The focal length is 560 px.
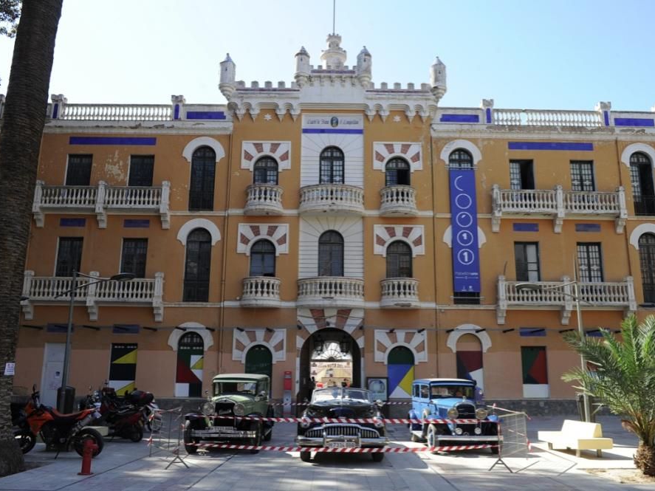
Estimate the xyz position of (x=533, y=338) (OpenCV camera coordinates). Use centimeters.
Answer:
(907, 410, 2466)

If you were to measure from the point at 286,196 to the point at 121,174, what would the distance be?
7.85 meters

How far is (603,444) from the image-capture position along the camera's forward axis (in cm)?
1432

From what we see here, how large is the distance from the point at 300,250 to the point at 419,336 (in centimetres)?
650

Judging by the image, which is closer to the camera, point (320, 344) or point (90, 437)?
point (90, 437)

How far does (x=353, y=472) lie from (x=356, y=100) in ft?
60.4

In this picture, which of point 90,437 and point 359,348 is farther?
point 359,348

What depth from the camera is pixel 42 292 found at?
24.7 m

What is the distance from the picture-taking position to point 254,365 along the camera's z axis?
24.6 m

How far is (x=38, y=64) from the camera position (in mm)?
14241

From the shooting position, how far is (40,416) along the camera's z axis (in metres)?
14.3

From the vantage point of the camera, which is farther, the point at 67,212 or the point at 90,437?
the point at 67,212

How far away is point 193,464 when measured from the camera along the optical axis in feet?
44.1

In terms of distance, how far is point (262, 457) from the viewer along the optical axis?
14.5m

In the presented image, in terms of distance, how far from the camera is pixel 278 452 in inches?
610

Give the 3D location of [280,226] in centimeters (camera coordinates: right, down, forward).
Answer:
(-214, -87, 2562)

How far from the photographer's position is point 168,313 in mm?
25052

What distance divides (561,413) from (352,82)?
17570 millimetres

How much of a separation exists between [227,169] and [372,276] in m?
8.41

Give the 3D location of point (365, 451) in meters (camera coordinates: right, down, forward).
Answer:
(0.89, 4.84, 13.24)

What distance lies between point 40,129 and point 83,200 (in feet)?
38.8
